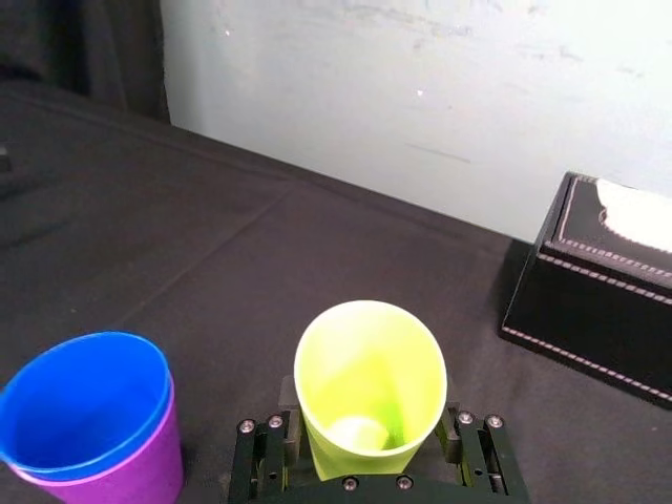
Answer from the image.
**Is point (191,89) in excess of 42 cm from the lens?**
yep

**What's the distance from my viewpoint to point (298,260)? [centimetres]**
38.6 cm

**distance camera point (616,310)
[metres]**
0.266 m

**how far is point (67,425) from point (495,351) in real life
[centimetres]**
27.9 cm

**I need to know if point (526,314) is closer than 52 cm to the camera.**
yep

